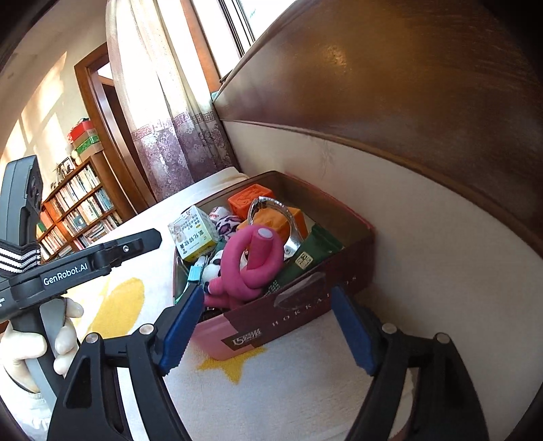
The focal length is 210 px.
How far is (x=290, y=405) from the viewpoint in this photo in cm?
11.1

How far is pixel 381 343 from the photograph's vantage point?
64mm

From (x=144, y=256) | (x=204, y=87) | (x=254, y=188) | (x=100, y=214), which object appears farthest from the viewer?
(x=100, y=214)

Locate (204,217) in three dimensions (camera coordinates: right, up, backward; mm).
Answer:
(-77, 17, -247)

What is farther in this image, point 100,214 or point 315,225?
point 100,214

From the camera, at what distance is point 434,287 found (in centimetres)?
9.7

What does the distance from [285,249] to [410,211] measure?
10.5cm

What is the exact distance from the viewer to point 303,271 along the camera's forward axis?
0.147m

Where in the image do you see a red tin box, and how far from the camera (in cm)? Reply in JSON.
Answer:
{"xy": [305, 315], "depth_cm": 16.2}

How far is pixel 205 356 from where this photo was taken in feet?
0.552

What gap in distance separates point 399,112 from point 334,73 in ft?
0.169

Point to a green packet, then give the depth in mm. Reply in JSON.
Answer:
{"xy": [316, 249], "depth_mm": 151}

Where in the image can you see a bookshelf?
(78, 210)

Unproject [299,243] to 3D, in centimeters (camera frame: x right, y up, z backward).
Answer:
(2.8, -1.1, -18.0)

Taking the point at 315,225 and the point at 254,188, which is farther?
the point at 254,188

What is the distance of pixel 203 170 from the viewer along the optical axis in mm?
980

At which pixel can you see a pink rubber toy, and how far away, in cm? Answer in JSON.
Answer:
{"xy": [255, 265], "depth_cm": 16.0}

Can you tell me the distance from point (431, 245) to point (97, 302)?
0.502 meters

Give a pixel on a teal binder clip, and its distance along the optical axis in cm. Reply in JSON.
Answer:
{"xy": [194, 273], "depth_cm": 18.9}

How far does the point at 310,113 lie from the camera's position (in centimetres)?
14.9

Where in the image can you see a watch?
(275, 210)

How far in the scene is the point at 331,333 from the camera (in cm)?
15.3

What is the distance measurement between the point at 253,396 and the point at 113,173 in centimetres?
202.2
